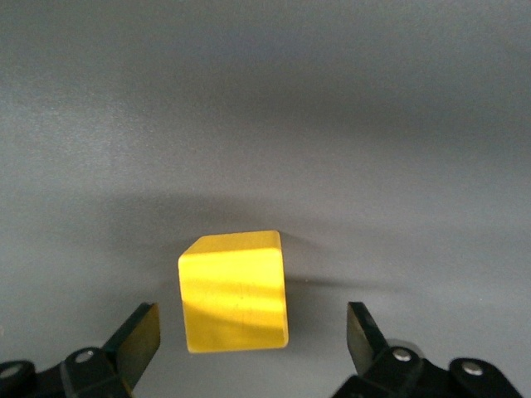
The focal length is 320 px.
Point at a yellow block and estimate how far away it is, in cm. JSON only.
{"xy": [231, 273], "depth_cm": 15.1}
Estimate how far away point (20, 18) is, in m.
0.19
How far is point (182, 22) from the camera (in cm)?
19.1
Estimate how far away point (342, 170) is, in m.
0.20
